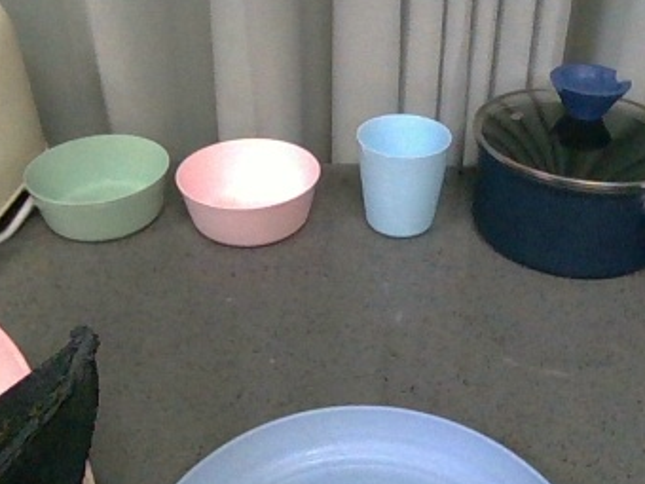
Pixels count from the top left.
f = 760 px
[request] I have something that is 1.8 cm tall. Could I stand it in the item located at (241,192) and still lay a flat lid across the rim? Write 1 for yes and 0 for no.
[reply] 1
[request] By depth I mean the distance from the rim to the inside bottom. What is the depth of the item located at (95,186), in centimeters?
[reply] 3.4
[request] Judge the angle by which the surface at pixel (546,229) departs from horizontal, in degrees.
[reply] 87
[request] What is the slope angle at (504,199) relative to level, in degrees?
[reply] 88
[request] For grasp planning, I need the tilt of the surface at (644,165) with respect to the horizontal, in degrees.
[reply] 1
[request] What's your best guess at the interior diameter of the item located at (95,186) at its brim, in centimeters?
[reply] 10.8
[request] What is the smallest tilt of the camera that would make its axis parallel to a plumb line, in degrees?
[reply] 55
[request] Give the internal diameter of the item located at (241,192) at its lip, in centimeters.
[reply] 10.9
